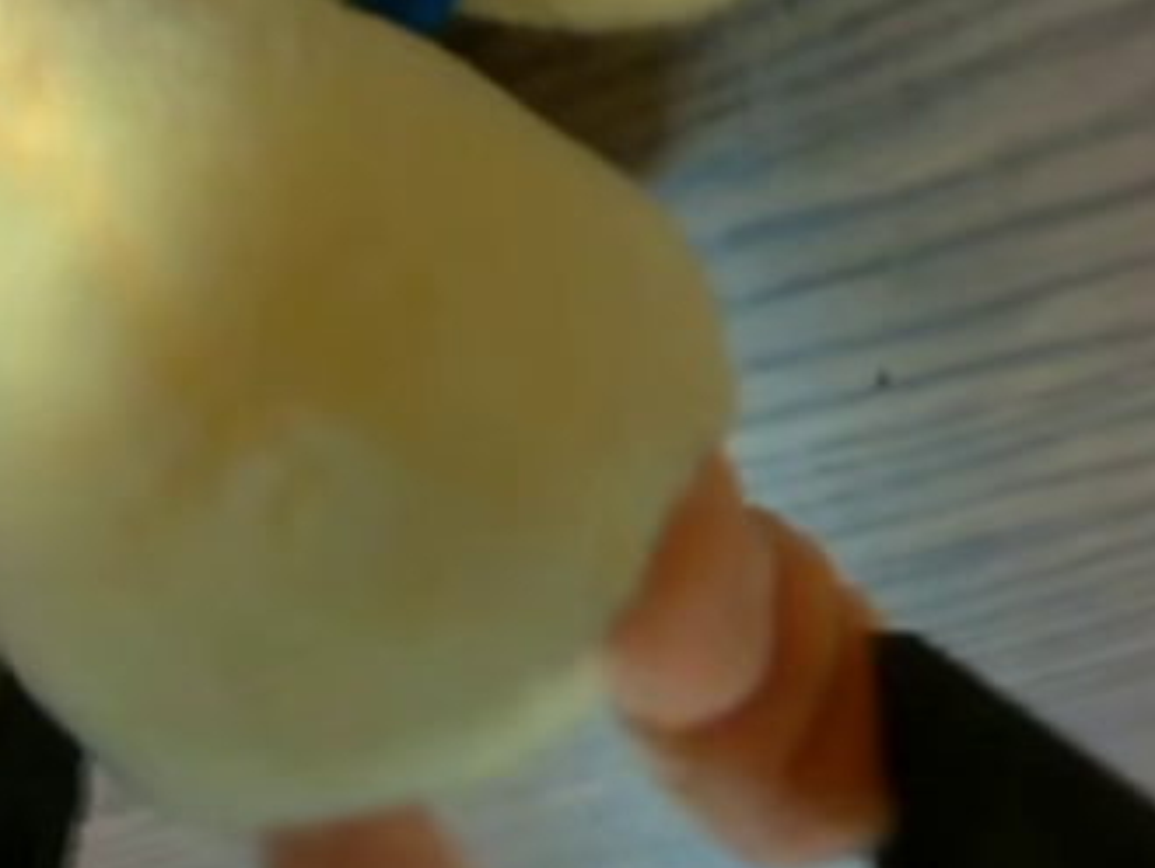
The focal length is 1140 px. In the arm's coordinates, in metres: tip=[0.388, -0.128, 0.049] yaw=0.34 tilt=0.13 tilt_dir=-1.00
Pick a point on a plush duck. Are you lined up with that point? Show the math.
Plush duck: pixel (232, 355)
Where the gripper would land: (440, 330)
Offset right in the image: about -0.015 m
Offset up in the image: about 0.037 m, ignoring height (the point only appears below the landing spot because of the viewpoint)
Image right, in the arm's axes = (cos(yaw), sin(yaw)) = (cos(0.34), sin(0.34)) = (0.943, 0.333)
Image up, in the arm's axes = (-sin(yaw), cos(yaw)) = (-0.333, 0.943)
Move = offset right * image right + offset up * image up = -0.015 * (0.943, 0.333) + 0.037 * (-0.333, 0.943) = (-0.026, 0.030) m
New position = tip + move = (0.388, -0.128) + (-0.026, 0.030) = (0.362, -0.098) m
Distance to move = sqrt((-0.026)^2 + 0.030^2) = 0.040 m
Lined up (within 0.02 m)? 0.040 >= 0.02, so no
